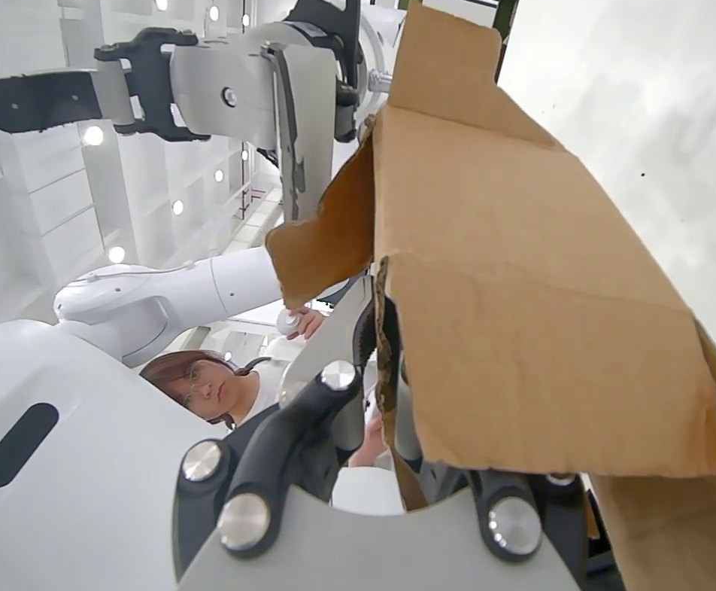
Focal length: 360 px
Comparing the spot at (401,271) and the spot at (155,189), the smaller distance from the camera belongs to the spot at (401,271).
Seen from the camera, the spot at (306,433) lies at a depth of 7.8 cm.
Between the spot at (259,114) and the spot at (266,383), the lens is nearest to the spot at (259,114).
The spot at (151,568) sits 28.6 cm from the camera.
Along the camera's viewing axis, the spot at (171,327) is 51.7 cm out.
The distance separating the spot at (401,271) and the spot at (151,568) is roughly 34.2 cm.
